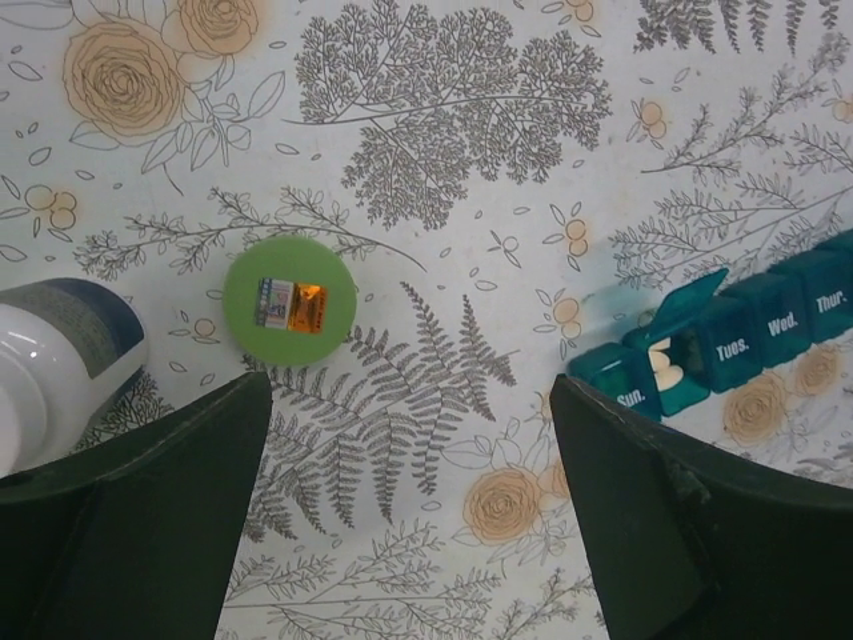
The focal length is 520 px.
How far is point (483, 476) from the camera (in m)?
0.246
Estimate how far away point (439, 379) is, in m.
0.232
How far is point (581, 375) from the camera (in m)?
0.231
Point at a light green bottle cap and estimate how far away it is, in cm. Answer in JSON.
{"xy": [288, 287], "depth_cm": 19.2}
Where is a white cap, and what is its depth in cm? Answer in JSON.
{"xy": [21, 400], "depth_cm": 12.1}
